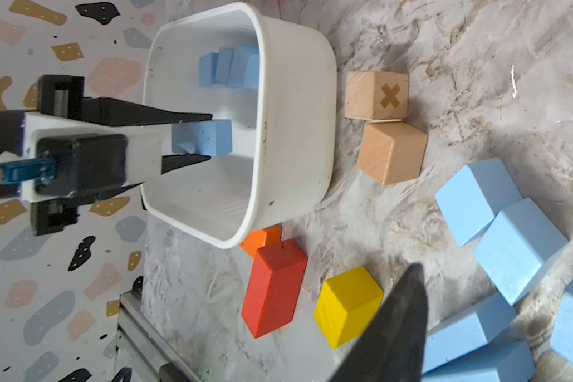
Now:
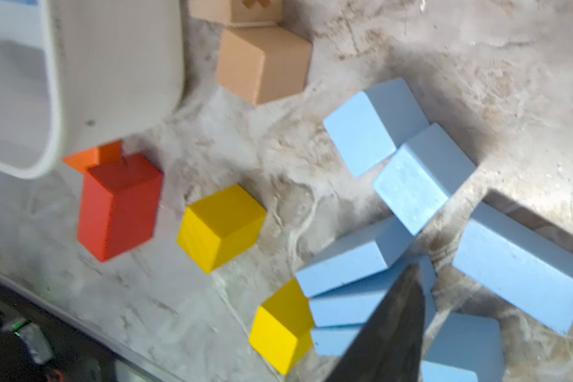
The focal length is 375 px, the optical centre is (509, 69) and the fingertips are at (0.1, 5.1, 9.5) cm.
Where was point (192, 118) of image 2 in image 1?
[334, 206]
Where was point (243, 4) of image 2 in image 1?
[381, 104]
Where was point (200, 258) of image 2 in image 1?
[329, 333]
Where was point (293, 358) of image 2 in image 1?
out of view
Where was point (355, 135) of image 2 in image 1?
[460, 205]
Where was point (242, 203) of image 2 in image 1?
[365, 282]
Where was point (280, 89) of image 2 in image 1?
[402, 173]
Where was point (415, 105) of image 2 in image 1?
[510, 181]
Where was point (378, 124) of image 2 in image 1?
[478, 192]
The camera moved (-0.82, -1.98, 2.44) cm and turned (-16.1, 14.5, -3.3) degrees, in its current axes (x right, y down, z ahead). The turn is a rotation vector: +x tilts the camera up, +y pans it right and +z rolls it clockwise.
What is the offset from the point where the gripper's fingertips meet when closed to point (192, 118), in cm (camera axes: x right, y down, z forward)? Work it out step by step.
Same point in image 1: (334, 206)
Lens distortion: small, but non-square pixels can throw off triangulation
Depth ≈ 24.9 cm
Right of the camera ≈ -21.1 cm
Down from the camera ≈ 3.1 cm
Offset = (right, down, depth) − fingertips = (-21.1, 3.1, 24.9) − (0.1, 5.1, 9.5) = (-21.2, -2.0, 15.4) cm
Would the fingertips close on that exact spot? no
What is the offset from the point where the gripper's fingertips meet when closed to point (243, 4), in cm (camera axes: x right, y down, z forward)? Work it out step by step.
Same point in image 1: (381, 104)
Lens distortion: small, but non-square pixels can throw off triangulation
Depth ≈ 18.9 cm
Right of the camera ≈ -13.4 cm
Down from the camera ≈ -3.1 cm
Offset = (right, down, depth) − fingertips = (-13.4, -3.1, 18.9) − (0.1, 5.1, 9.5) = (-13.5, -8.2, 9.4) cm
Would the fingertips close on that exact spot? no
